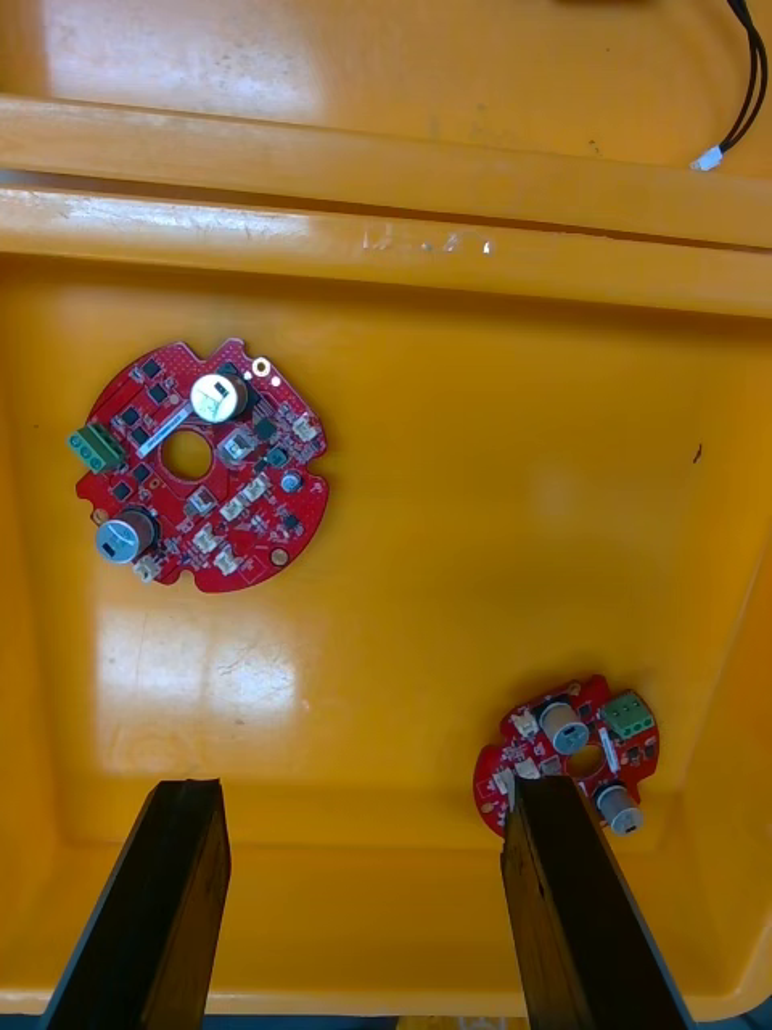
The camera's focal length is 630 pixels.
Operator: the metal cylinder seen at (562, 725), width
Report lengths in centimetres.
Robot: 1.3 centimetres
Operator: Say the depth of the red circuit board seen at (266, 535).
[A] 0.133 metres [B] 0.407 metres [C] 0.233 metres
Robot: C
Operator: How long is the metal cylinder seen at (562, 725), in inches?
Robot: 0.8 inches
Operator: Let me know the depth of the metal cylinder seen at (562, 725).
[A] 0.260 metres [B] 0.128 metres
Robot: A
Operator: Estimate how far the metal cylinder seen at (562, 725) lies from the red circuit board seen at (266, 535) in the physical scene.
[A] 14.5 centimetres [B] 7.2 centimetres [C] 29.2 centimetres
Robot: A
